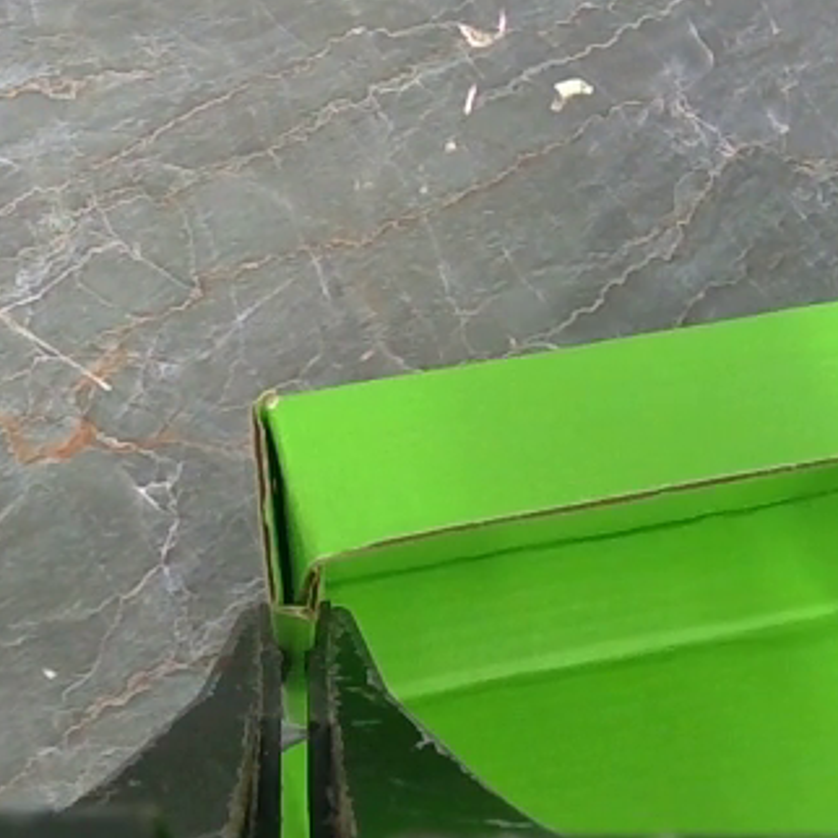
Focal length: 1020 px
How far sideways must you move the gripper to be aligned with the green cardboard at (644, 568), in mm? right: 63
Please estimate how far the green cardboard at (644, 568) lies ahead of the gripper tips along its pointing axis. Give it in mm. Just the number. 30
